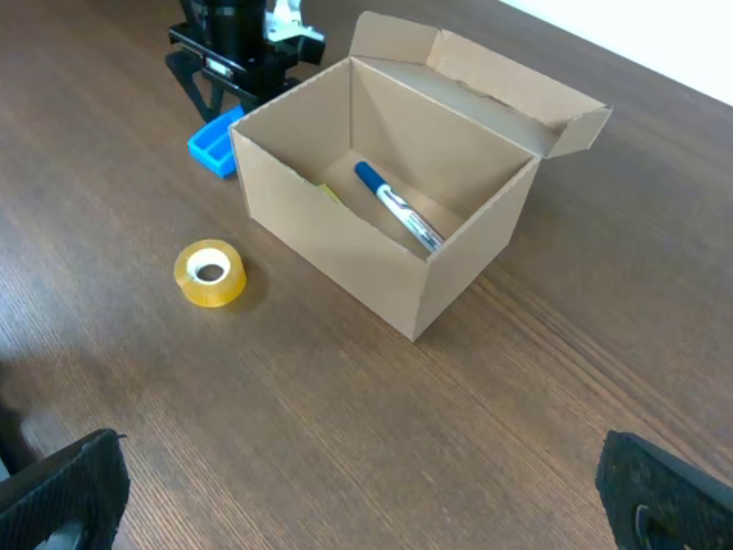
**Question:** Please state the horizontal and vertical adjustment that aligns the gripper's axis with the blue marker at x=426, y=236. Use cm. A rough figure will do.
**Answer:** Right by 5 cm and down by 8 cm

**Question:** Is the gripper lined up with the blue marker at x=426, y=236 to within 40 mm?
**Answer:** No

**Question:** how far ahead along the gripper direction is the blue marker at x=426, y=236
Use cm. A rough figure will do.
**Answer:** Around 34 cm

